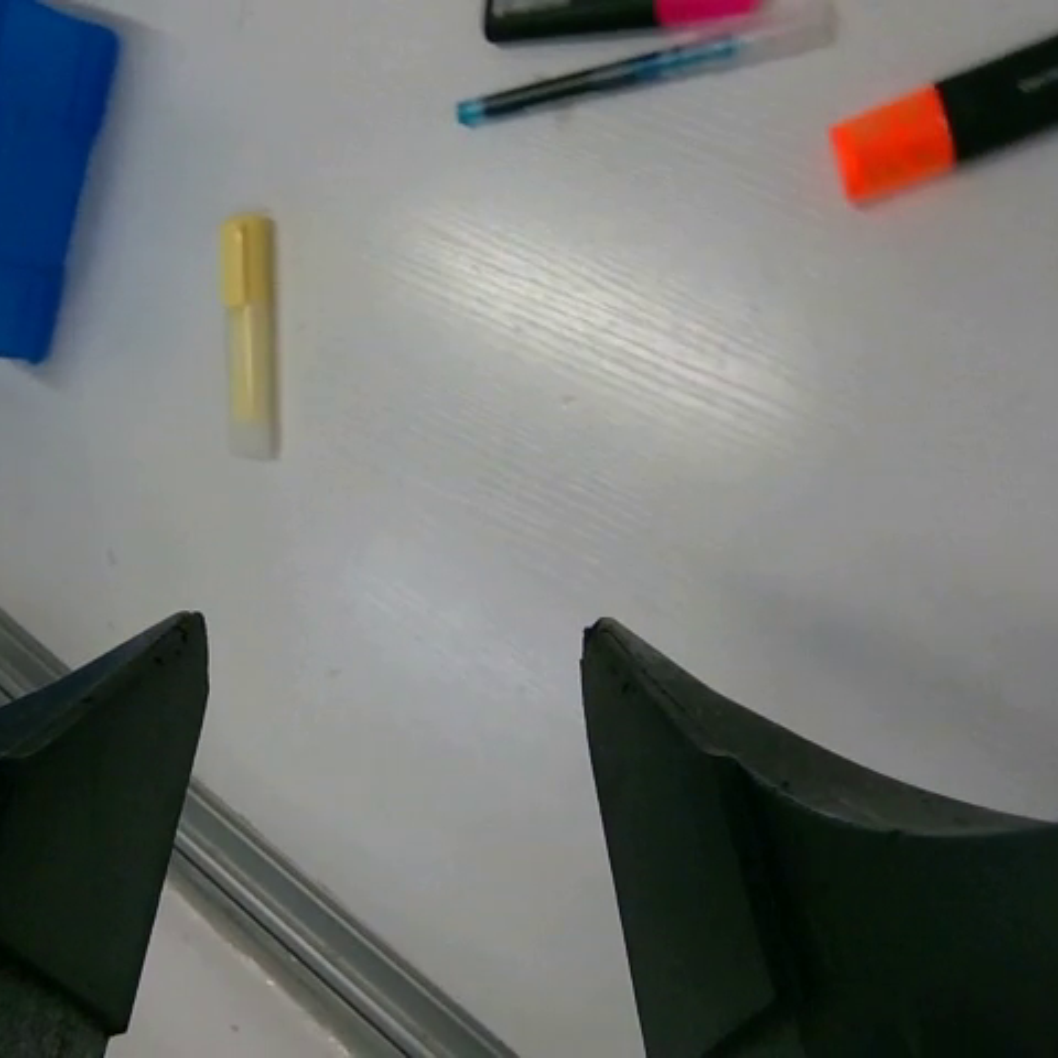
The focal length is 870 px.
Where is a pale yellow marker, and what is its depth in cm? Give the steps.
Position in the image: (245, 236)
Endpoints: (247, 214), (252, 457)
Apparent size = √((252 − 247)² + (457 − 214)²) = 243 px
True size ≈ 11.6 cm
Depth = focal length × true size ÷ apparent size = 870 × 11.6 ÷ 243 = 41.5 cm
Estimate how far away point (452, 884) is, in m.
0.405
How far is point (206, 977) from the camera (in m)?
0.487
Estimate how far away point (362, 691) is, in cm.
42.0
